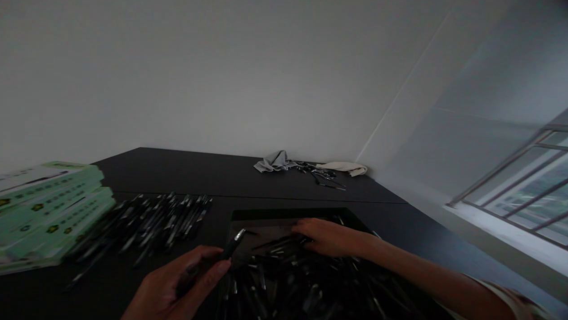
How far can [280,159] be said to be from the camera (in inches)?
28.73

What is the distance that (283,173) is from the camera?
0.668 m

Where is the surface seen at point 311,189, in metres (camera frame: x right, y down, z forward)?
(0.113, 0.162, 0.585)

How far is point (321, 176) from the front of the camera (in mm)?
694

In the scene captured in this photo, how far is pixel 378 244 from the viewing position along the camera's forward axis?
21.7 cm

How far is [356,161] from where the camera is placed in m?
0.951

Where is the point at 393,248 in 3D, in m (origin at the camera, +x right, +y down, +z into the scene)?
(0.161, 0.170, 0.213)

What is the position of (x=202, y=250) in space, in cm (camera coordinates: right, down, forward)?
(-9.4, 13.7, 15.5)

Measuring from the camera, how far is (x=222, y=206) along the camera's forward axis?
0.402 meters

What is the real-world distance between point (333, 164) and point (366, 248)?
0.697m

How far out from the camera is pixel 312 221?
0.277 meters

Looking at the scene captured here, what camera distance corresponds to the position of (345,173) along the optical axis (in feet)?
2.642

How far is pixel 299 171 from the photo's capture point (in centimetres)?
70.8
